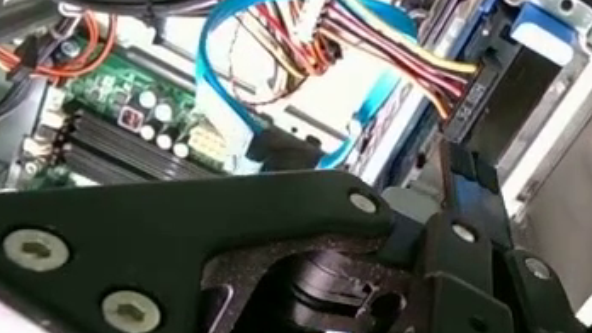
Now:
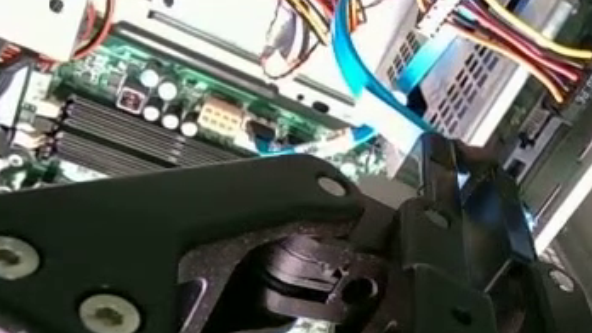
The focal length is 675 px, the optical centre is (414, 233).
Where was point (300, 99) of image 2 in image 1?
[293, 131]
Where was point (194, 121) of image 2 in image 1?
[186, 143]
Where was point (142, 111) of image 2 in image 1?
[139, 130]
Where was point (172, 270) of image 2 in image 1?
on the gripper
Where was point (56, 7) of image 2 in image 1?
out of view
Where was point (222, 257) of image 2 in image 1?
on the gripper
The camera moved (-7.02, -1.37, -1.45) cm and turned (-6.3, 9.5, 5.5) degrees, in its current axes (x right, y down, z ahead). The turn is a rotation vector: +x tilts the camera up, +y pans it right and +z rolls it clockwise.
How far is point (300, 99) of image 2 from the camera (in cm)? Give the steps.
In image 1: (293, 131)
Lens distortion: small
With the camera's turn undone = (293, 131) rotated by (6.3, -9.5, -5.5) degrees = (155, 65)
Disparity in x = 155 - 300 = -145 px
Pixels from centre = 155 - 414 = -259 px
Depth = (focal length * move right - pixels from centre * move ahead) / disparity = (675 * (-7.02) - (-259) * (-1.45)) / (-145) = (-4738.5 - 375.55) / (-145) = -5114.05 / (-145) = 35.3 cm
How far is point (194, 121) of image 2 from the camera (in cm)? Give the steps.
In image 1: (186, 143)
Lens distortion: small
With the camera's turn undone = (186, 143) rotated by (6.3, -9.5, -5.5) degrees = (34, 86)
Disparity in x = 34 - 194 = -160 px
Pixels from centre = 34 - 414 = -380 px
Depth = (focal length * move right - pixels from centre * move ahead) / disparity = (675 * (-7.02) - (-380) * (-1.45)) / (-160) = (-4738.5 - 551) / (-160) = -5289.5 / (-160) = 33.1 cm
